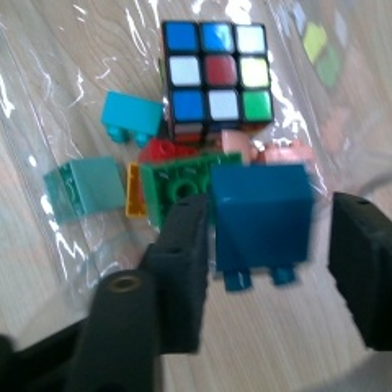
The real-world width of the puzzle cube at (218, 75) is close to 0.05 m.
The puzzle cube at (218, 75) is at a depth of 0.19 m.
